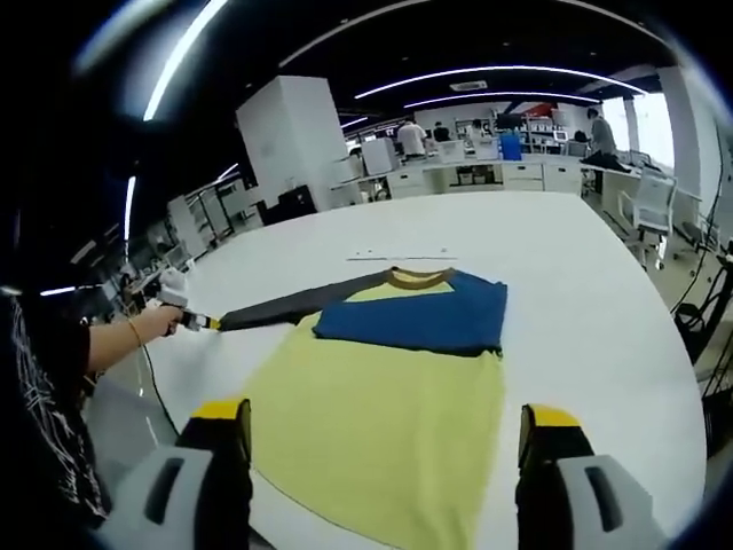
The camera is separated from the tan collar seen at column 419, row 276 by 18.2 inches.
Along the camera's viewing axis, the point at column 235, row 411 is 3.3 inches out.
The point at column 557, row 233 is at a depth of 18.8 inches.
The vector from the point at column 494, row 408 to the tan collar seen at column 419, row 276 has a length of 11.6 inches.
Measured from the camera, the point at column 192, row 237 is 179.9 inches away.
